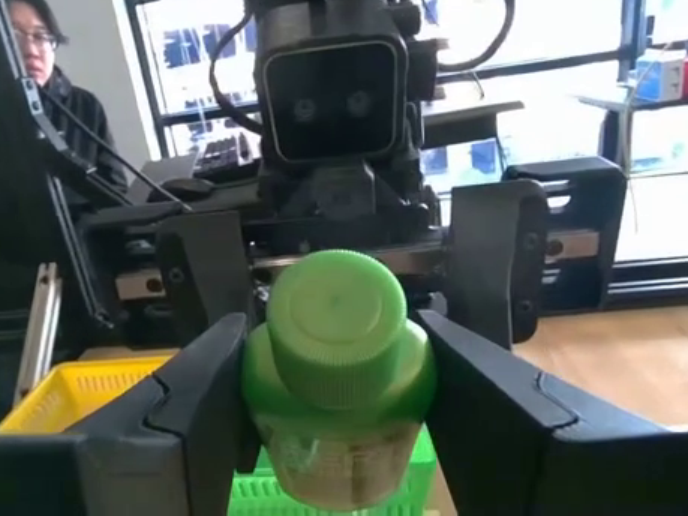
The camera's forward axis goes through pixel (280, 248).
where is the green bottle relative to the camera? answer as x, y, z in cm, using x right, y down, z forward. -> [0.7, 1.9, 7.1]
